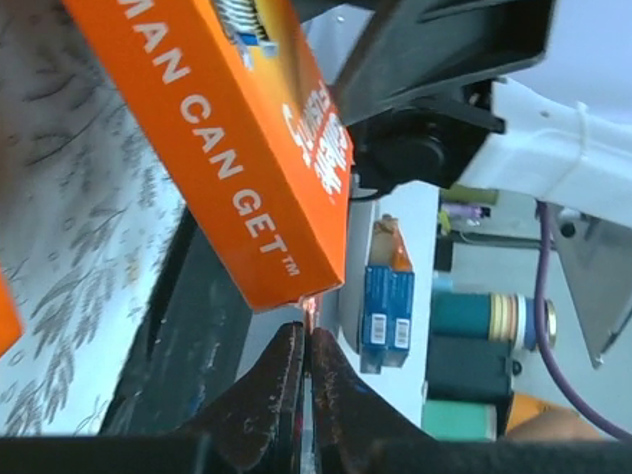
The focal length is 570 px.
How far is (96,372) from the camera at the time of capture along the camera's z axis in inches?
8.42

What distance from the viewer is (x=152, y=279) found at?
25.5 cm

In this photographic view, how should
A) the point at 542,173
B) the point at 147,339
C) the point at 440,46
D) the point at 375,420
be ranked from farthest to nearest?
the point at 542,173 → the point at 147,339 → the point at 440,46 → the point at 375,420

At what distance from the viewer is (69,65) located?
0.187m

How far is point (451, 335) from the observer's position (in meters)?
2.466

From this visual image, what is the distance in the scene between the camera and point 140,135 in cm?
23.6

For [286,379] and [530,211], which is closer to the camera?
[286,379]

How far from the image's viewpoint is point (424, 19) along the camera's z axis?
0.545 feet

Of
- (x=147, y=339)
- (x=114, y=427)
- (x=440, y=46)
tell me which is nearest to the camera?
(x=440, y=46)

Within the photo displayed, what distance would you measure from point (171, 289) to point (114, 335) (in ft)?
0.178

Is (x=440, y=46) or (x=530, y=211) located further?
(x=530, y=211)

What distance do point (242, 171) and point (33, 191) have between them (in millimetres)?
94

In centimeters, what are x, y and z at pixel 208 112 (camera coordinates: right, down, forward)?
(-2.0, -2.3, 10.8)

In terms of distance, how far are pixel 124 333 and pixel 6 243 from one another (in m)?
0.080

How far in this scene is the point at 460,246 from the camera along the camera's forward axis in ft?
9.806

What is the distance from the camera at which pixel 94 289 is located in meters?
0.209

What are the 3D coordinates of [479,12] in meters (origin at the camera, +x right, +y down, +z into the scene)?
(0.052, -0.071, 0.182)

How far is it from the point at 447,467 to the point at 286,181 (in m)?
0.087

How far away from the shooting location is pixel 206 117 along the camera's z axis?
0.356 ft

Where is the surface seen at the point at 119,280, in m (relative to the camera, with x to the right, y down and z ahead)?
(-0.080, 0.018, 0.227)

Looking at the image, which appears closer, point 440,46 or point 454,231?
point 440,46

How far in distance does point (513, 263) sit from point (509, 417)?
95.0 centimetres

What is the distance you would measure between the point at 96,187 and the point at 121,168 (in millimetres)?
18
